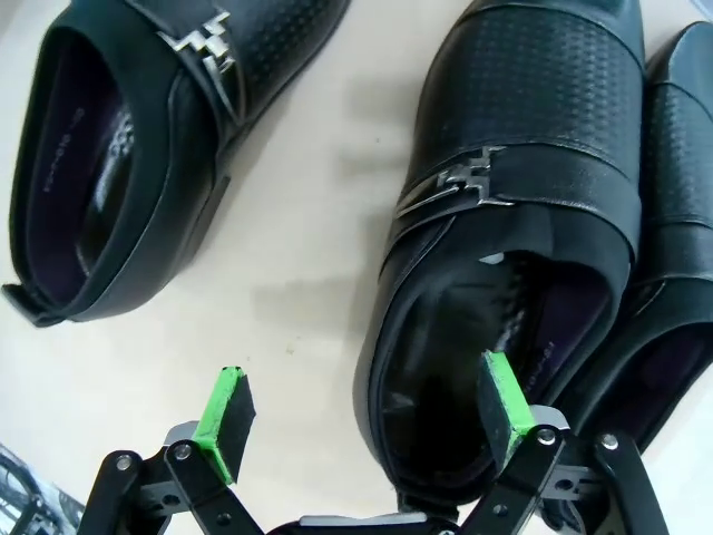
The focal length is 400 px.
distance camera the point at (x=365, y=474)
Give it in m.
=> 0.249 m
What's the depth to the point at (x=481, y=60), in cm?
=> 13.6 cm
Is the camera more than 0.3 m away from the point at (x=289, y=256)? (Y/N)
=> N
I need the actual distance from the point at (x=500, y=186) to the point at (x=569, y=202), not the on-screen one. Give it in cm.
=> 2.1 cm
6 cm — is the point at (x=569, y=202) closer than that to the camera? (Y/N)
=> N
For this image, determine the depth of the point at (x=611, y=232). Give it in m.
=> 0.099 m
